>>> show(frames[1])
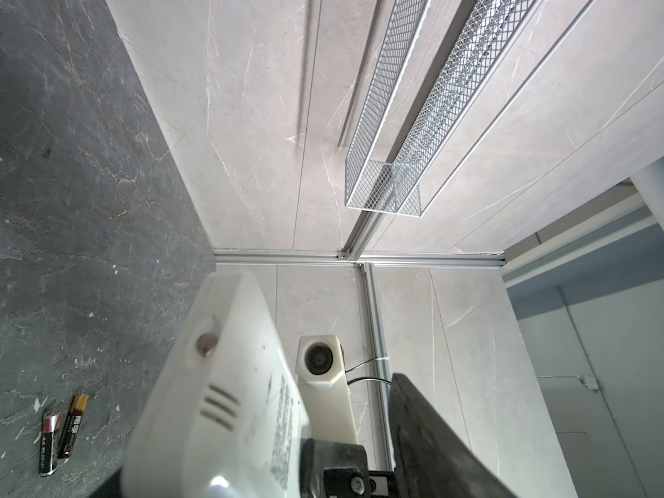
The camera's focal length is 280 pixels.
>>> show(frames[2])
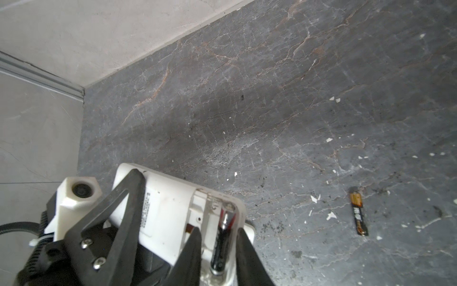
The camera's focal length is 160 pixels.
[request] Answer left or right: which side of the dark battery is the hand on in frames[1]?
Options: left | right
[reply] right
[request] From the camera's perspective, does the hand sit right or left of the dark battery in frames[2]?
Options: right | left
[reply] left
